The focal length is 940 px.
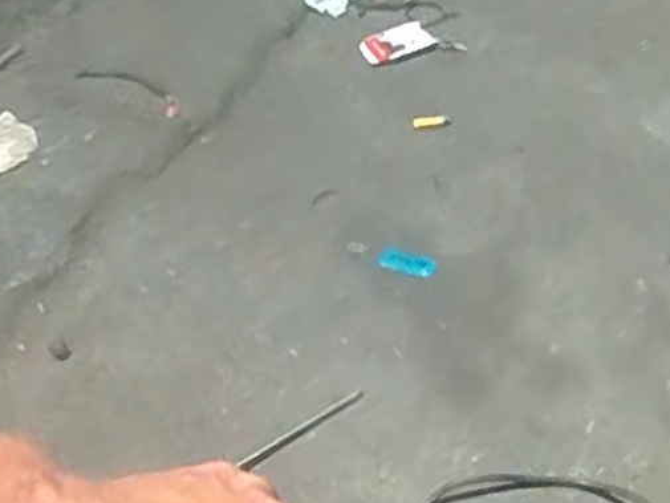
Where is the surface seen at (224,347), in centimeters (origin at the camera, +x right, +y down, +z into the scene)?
(-9.3, 8.2, 81.6)

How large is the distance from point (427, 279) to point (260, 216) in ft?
0.587

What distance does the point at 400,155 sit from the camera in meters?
0.951

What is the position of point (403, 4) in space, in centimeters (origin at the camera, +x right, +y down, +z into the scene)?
(8.2, -29.1, 112.2)

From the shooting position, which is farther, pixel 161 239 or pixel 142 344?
pixel 161 239

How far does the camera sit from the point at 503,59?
104.4 cm

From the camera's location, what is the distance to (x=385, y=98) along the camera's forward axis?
100.5 cm

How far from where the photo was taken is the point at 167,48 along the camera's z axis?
104.9 centimetres

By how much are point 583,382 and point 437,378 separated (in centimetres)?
12.1

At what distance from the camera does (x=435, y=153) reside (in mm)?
945

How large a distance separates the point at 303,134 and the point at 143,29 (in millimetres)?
227

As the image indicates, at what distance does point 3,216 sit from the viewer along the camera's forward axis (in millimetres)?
930

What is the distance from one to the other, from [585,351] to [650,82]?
0.373 meters

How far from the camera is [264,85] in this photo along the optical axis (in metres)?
1.027

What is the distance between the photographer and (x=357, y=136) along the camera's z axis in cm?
97.3

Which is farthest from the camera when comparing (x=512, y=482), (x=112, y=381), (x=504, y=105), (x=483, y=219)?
(x=504, y=105)

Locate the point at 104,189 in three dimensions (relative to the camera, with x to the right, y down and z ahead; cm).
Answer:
(-22.5, -6.1, 95.2)

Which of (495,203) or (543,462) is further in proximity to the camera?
(495,203)

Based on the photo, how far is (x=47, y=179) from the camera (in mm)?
954

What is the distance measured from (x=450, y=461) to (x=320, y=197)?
1.036 feet

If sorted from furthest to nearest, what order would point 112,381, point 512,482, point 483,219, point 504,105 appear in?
point 504,105
point 483,219
point 112,381
point 512,482

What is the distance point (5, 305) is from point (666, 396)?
1.893 ft

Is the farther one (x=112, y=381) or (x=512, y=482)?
(x=112, y=381)
